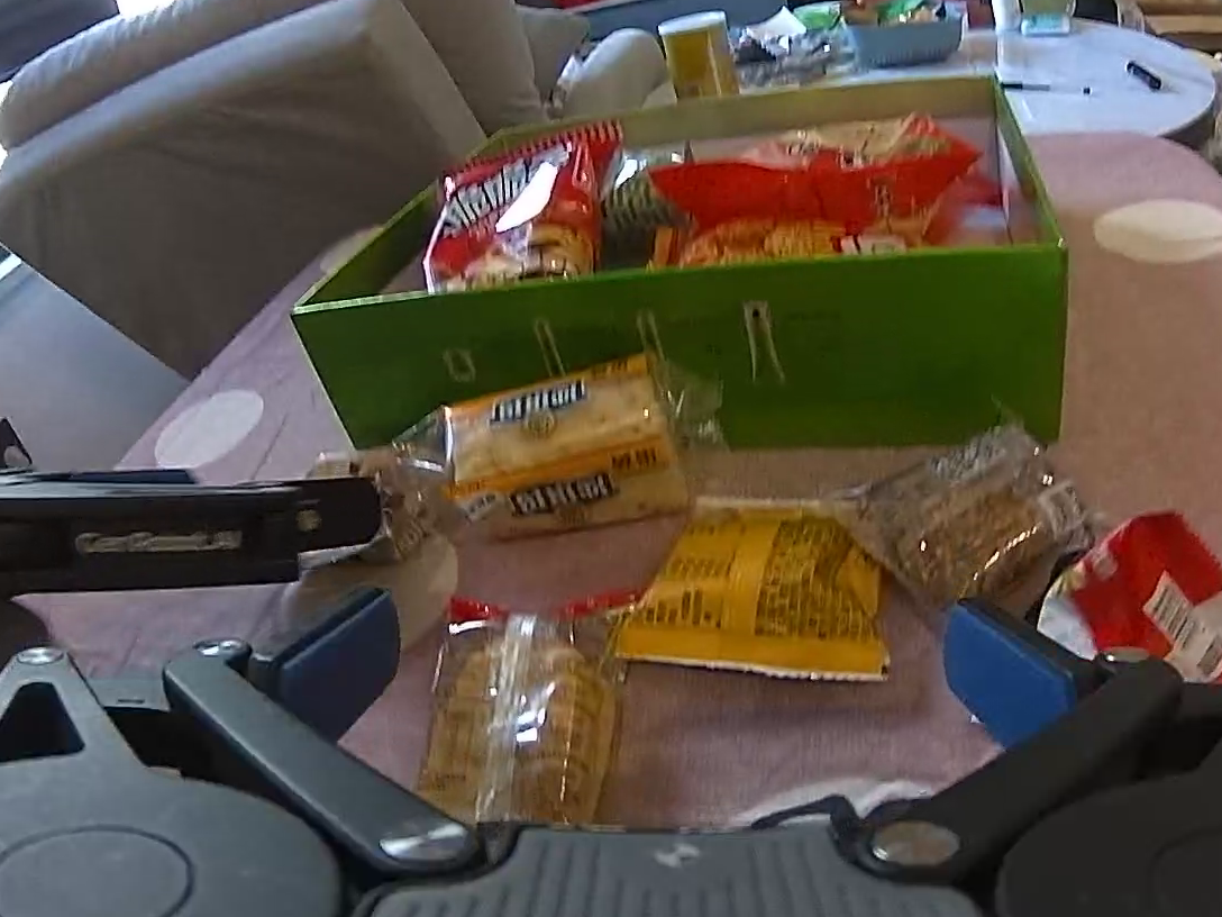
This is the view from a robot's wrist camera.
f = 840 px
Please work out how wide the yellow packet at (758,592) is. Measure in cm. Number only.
5.8
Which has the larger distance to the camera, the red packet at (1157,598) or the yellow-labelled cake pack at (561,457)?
yellow-labelled cake pack
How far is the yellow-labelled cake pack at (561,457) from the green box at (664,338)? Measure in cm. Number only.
5.0
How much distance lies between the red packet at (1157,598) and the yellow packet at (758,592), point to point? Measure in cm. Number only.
9.3
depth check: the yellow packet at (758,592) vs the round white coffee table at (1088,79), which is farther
round white coffee table
